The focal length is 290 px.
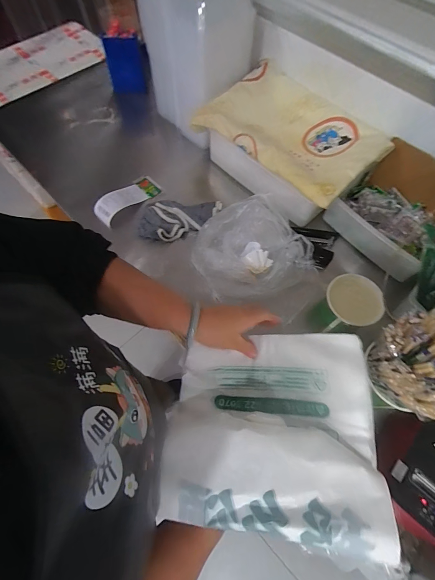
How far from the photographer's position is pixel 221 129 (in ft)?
2.102

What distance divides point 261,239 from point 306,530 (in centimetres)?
49.3

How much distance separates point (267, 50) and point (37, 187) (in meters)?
0.882

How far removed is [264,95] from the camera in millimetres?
695

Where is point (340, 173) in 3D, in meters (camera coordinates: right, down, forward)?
(0.246, -0.233, 0.582)

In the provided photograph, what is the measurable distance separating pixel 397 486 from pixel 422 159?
625mm

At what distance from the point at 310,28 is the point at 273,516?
34.28 inches

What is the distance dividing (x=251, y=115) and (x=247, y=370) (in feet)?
1.920

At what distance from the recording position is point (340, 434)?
0.352m

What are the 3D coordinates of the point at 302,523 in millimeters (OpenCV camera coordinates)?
(84, 232, 288)

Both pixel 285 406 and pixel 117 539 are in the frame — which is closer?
pixel 117 539

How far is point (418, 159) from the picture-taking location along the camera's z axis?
24.66 inches

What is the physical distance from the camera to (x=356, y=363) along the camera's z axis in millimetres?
356

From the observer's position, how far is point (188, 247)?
0.663 m

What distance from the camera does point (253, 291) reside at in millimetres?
603

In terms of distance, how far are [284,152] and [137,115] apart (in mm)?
482

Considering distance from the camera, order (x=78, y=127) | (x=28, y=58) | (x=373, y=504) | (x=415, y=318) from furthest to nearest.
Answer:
1. (x=28, y=58)
2. (x=78, y=127)
3. (x=415, y=318)
4. (x=373, y=504)

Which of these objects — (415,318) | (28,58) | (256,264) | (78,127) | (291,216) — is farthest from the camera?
(28,58)

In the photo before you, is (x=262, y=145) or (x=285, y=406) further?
(x=262, y=145)

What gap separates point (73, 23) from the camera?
106.7 cm

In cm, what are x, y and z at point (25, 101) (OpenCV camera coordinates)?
(-58.2, -57.2, 88.1)

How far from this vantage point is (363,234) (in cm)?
61.7
